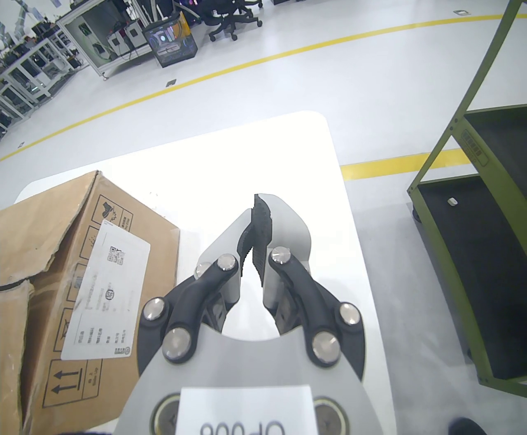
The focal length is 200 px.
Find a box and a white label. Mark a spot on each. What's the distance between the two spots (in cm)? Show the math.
Box: pixel (48, 233), depth ≈ 18.7 cm
White label: pixel (101, 330), depth ≈ 18.2 cm
Offset across the image ≈ 10.9 cm
Depth offset = 18.7 − 18.2 = 0.5 cm
Straight-line distance = √(offset across the image² + depth offset²) = √(10.9² + 0.5²) = 10.9 cm
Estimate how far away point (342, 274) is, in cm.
24.6
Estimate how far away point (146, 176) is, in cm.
45.3
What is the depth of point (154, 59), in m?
2.618
